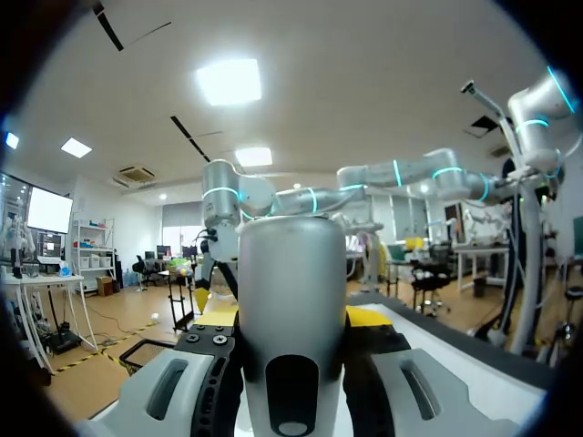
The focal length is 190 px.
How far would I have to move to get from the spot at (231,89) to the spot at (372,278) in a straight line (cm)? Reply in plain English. The estimated distance from the spot at (372,278) to the spot at (231,89) is 264.1 cm.
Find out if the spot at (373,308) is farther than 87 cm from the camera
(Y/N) N
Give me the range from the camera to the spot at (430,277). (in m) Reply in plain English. Measured from the camera, the spot at (430,277) is 1.972 m away.
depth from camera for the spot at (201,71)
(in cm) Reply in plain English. From the lens, the spot at (201,71) is about 118.3 cm away.
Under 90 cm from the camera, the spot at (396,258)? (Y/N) N
